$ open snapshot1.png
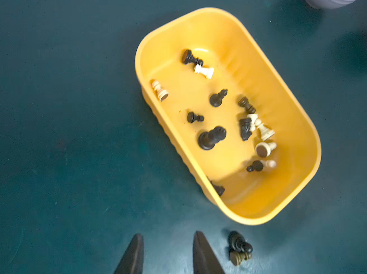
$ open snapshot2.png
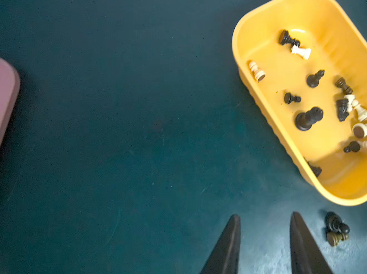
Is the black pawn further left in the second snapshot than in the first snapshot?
no
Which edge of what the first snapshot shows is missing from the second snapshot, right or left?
right
